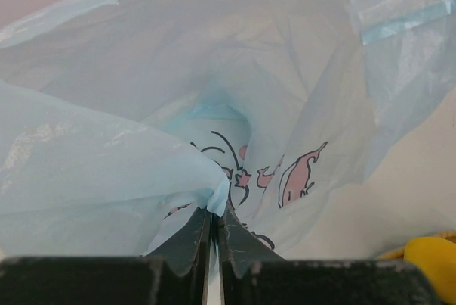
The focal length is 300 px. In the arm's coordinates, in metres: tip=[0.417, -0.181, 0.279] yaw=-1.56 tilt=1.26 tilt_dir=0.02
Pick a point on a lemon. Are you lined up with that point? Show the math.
Lemon: at (433, 253)
Spot straight below the gripper: (213, 207)
Gap right in the picture ≈ 0.241 m
Gap up in the picture ≈ -0.005 m
Picture right, in the arm's axes = (cos(yaw), sin(yaw)) = (cos(-1.56), sin(-1.56)) = (0.011, -1.000)
Picture up, in the arm's axes = (-sin(yaw), cos(yaw)) = (1.000, 0.011)
Move = gap right × picture right + gap up × picture up = 0.241 × (0.011, -1.000) + (-0.005) × (1.000, 0.011) = (-0.002, -0.241) m
Goal = tip + move = (0.417, -0.181) + (-0.002, -0.241) = (0.415, -0.422) m
Distance to move = √((-0.002)² + (-0.241)²) = 0.241 m
Lined up (within 0.02 m)? 0.241 ≥ 0.02, so no
